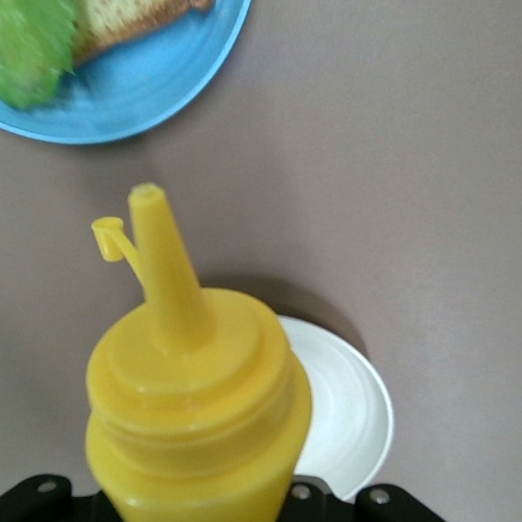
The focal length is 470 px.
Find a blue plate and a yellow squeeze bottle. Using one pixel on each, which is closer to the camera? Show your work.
Blue plate: pixel (151, 84), depth ≈ 23.4 cm
Yellow squeeze bottle: pixel (192, 395), depth ≈ 8.2 cm
Compare the depths: 8.2 < 23.4
Closer: yellow squeeze bottle
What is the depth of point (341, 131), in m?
0.264
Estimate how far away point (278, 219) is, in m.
0.288
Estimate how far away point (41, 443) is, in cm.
37.2
